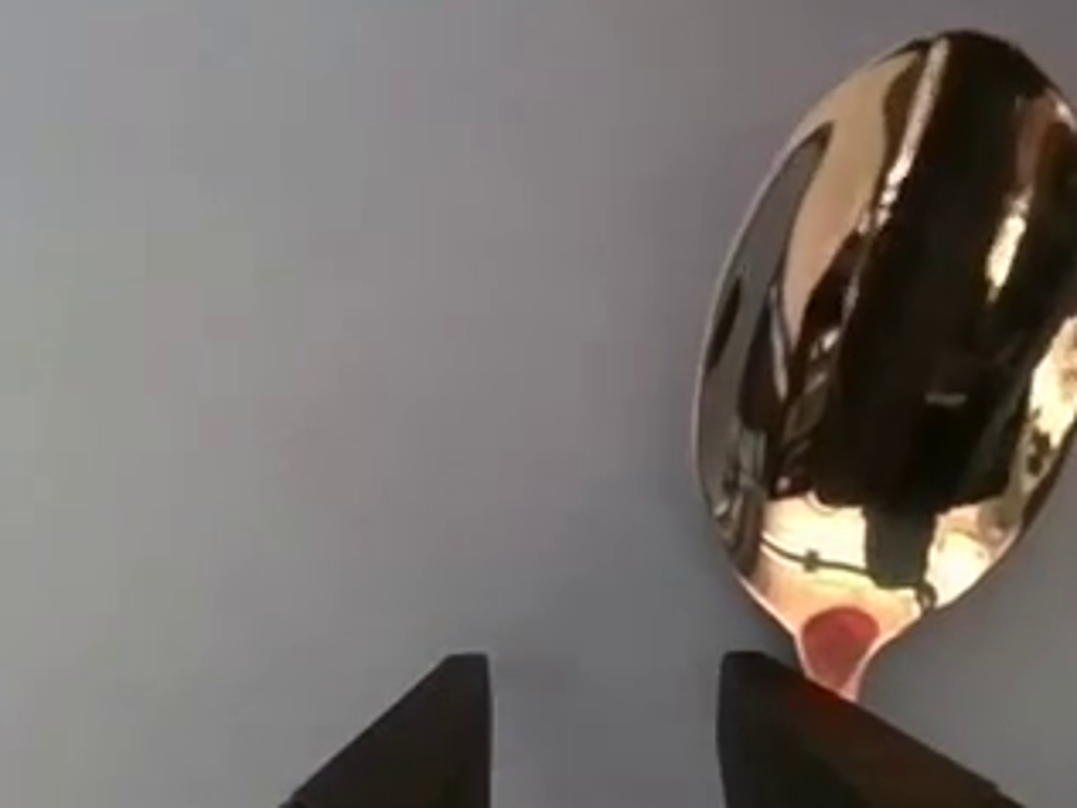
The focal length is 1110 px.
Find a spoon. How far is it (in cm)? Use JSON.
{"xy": [908, 315], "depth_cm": 10.0}
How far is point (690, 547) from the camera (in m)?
0.113
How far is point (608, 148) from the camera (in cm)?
11.2
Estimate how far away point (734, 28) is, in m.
0.110
